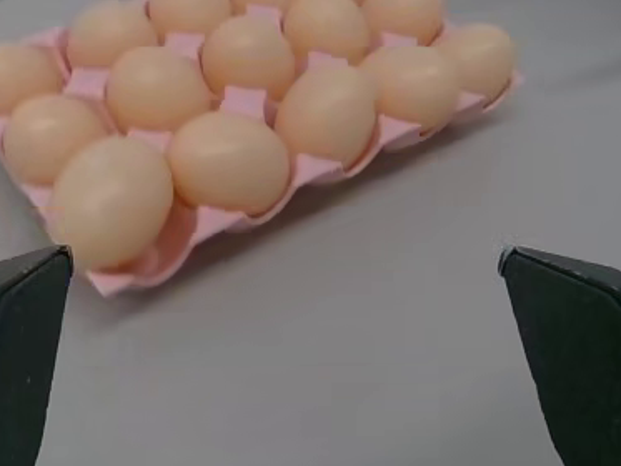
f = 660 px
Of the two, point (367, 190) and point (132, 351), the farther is point (367, 190).
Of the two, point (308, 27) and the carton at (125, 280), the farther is point (308, 27).
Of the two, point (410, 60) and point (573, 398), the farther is point (410, 60).
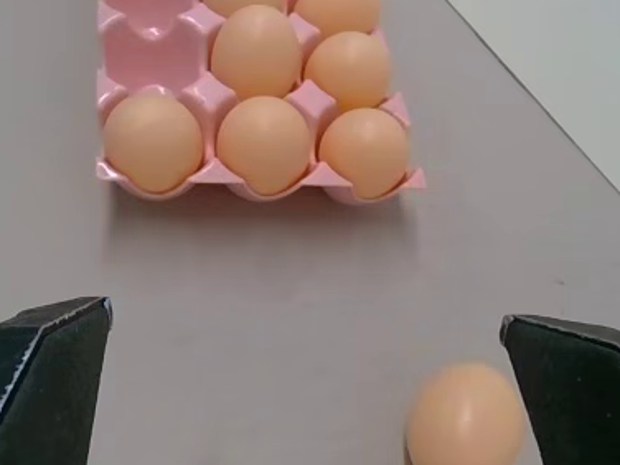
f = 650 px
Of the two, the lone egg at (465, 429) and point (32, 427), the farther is the lone egg at (465, 429).
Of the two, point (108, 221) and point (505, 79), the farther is point (505, 79).
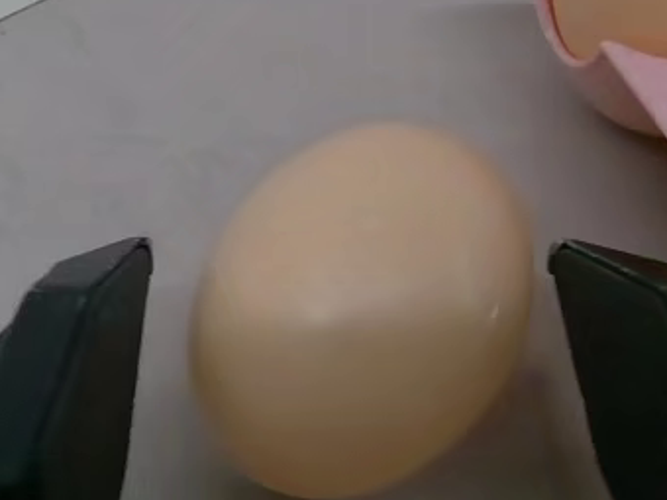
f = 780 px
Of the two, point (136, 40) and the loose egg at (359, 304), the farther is point (136, 40).
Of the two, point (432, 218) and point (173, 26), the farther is point (173, 26).
